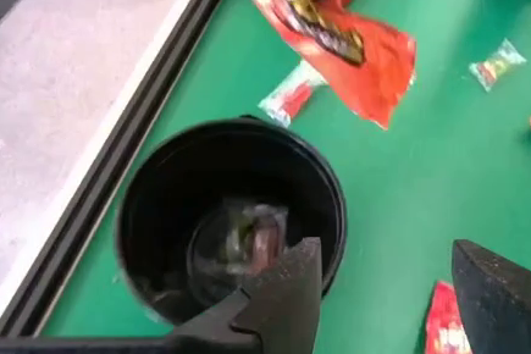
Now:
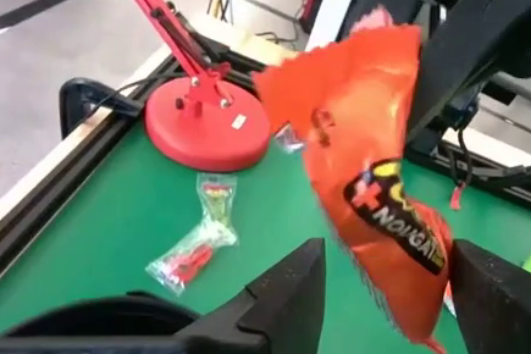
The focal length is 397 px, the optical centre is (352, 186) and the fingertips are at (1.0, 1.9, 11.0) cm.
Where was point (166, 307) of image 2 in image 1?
[273, 128]
